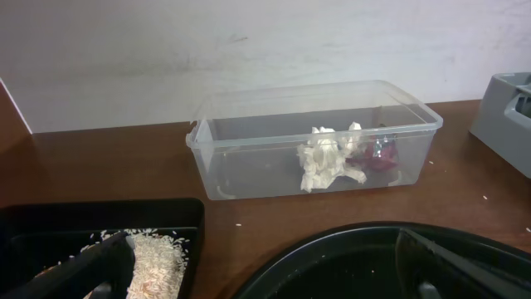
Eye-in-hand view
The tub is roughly 29 centimetres across.
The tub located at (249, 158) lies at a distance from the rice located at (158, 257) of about 15 centimetres.
